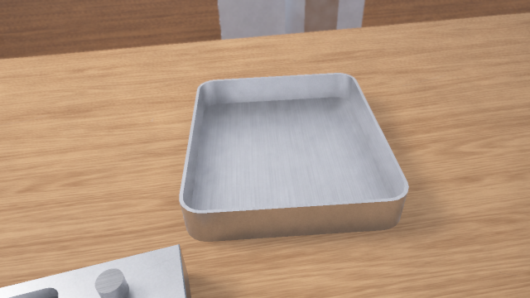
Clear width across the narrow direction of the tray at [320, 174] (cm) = 11.9 cm
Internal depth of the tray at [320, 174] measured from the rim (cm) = 2.1 cm
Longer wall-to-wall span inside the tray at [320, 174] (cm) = 13.7 cm
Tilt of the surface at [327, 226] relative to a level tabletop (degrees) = 90°
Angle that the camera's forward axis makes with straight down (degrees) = 51°
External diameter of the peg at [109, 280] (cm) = 1.1 cm
